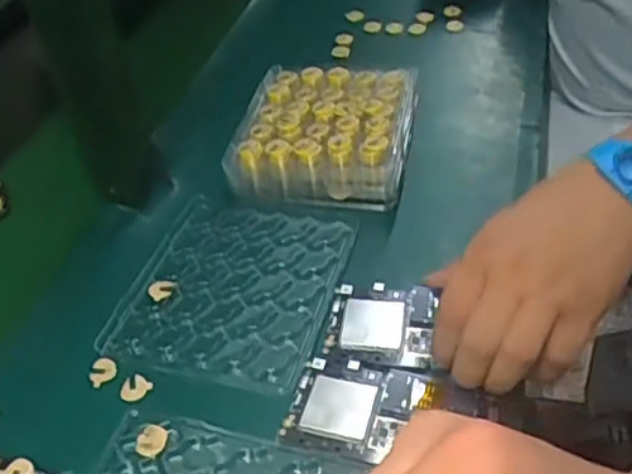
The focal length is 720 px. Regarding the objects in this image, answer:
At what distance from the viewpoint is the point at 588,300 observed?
40.1cm

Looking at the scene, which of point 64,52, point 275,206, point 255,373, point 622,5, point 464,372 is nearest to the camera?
point 464,372

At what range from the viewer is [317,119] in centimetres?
61.8

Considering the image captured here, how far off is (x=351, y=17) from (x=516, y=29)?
18.9cm

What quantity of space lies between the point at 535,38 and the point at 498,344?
52.3 centimetres

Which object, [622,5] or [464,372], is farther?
[622,5]

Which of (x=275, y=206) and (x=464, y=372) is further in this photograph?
(x=275, y=206)

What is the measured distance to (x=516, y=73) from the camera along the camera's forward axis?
0.739 meters

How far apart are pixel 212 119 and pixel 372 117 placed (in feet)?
1.576

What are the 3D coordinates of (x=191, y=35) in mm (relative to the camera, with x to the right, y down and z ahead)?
(-214, -344, 1241)

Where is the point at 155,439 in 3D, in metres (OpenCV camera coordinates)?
(-0.096, 0.122, 0.437)

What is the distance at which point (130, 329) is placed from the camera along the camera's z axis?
1.656 ft

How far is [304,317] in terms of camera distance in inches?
19.78

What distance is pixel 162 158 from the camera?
0.609 metres

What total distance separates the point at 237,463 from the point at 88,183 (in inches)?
11.01

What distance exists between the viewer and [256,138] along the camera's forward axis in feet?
2.005

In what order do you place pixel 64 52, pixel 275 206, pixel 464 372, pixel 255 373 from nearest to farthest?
1. pixel 464 372
2. pixel 255 373
3. pixel 64 52
4. pixel 275 206

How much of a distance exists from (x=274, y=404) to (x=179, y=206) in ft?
0.713

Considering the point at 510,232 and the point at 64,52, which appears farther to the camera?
the point at 64,52

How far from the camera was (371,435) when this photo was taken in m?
0.431

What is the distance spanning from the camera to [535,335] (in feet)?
1.299

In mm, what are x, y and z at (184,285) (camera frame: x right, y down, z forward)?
(-96, 36, 532)

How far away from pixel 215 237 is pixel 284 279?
7.8 centimetres
